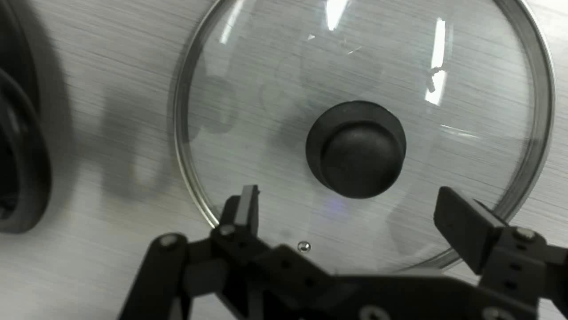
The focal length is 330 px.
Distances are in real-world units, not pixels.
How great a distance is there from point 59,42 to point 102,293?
0.728 feet

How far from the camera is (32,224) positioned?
0.519 ft

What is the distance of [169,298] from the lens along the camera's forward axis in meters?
0.09

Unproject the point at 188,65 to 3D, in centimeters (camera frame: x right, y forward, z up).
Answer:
(-6.8, 22.9, 6.7)

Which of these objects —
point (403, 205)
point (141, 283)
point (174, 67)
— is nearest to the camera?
point (141, 283)

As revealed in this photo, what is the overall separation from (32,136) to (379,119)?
180 mm

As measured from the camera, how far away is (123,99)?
24.2 centimetres

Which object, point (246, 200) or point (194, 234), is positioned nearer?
point (246, 200)

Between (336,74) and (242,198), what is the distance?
12.4 centimetres

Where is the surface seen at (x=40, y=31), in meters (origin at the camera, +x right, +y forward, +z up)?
(-0.173, 0.231, 0.092)

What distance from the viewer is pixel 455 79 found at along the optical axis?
0.716 ft

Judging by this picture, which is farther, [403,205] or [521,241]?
[403,205]

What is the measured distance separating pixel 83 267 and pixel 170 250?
0.841 feet

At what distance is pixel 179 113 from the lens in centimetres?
24.0

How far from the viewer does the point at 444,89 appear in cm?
22.1

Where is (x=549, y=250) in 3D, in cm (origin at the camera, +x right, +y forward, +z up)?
(9.5, 11.7, -3.2)

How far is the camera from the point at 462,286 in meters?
0.10

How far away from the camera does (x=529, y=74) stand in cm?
21.4

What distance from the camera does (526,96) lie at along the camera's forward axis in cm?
21.8

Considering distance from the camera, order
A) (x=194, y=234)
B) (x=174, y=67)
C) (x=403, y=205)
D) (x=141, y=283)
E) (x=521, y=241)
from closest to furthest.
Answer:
1. (x=141, y=283)
2. (x=521, y=241)
3. (x=174, y=67)
4. (x=403, y=205)
5. (x=194, y=234)

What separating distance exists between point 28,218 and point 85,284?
0.19 m

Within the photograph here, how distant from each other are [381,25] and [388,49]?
0.052 ft

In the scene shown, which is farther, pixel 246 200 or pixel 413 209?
pixel 413 209
